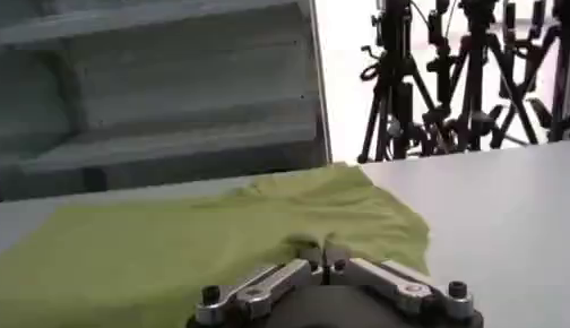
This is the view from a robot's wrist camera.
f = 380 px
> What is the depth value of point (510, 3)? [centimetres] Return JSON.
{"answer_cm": 113.1}
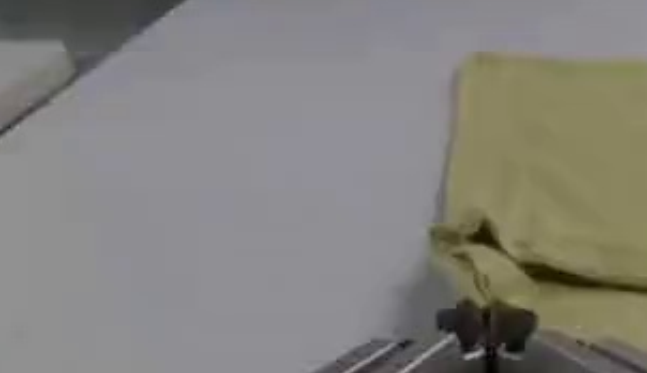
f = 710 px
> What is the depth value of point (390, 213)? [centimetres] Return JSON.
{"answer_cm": 33.9}
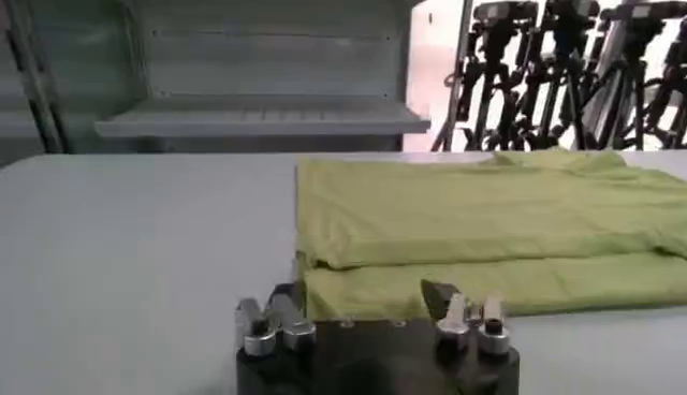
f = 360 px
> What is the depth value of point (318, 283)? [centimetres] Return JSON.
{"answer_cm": 25.4}
